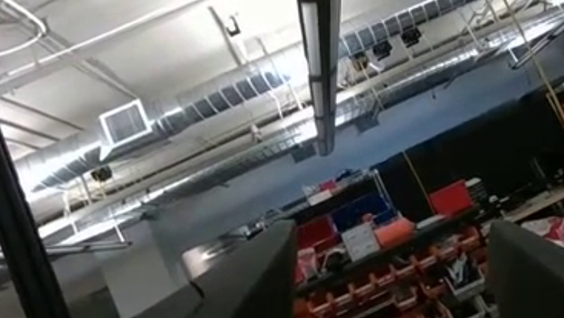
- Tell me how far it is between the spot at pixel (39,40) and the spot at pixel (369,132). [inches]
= 127.0
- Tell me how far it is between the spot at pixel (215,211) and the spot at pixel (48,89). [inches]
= 88.3
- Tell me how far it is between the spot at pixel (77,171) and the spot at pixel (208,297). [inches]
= 179.7
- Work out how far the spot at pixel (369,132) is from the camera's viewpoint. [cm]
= 527.4
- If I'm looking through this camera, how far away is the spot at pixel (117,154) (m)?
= 4.266
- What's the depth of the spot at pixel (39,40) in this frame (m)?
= 3.136
